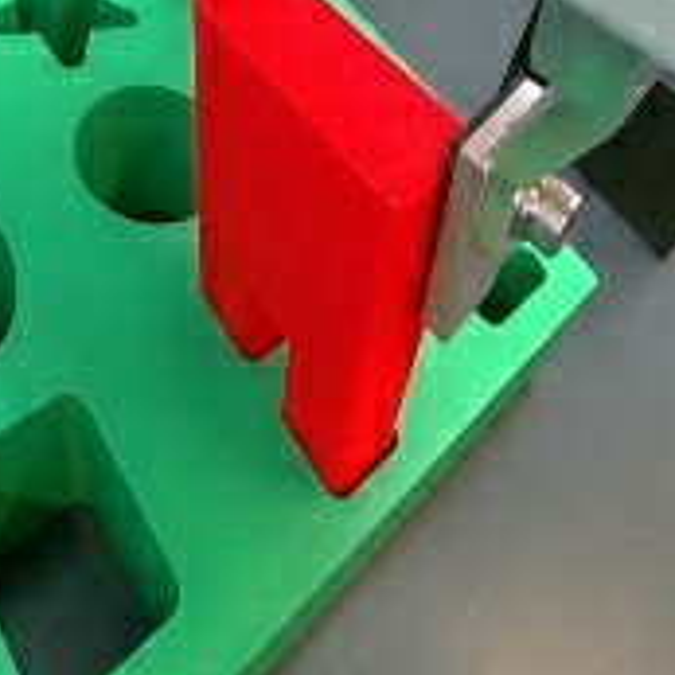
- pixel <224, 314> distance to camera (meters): 0.18
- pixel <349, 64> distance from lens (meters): 0.12
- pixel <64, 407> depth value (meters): 0.16
